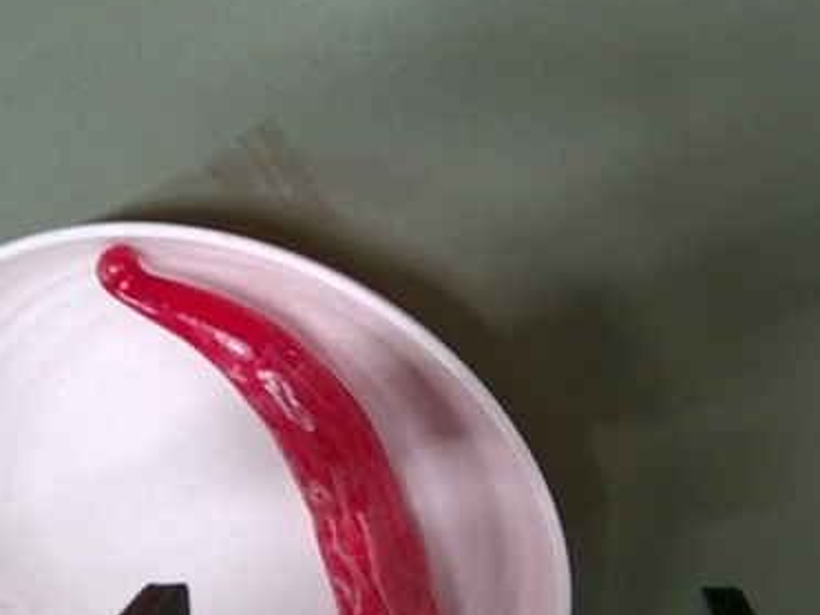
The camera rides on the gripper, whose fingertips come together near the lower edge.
Q: how much do we translate the arm in the plane normal to the approach direction to target the red chili pepper @ <328, 483>
[A] right: 32 mm; up: 9 mm
[B] left: 32 mm; up: 9 mm
A: B
Q: What is the lateral distance, with direction, from the gripper tips to the pink plate @ <9, 452>?
[A] right: 130 mm
[B] left: 130 mm
A: B
Q: Looking through the gripper camera, what's the vertical distance between the gripper's aim line and the pink plate @ <9, 452>?
A: Up: 7 mm.
Q: Tell me the along-axis distance from the gripper's tips to the red chili pepper @ <328, 483>.
[A] 24 mm
[B] 46 mm
A: B
Q: How far to go forward till I'm level with the pink plate @ <9, 452>?
[A] 137 mm
[B] 79 mm
A: B
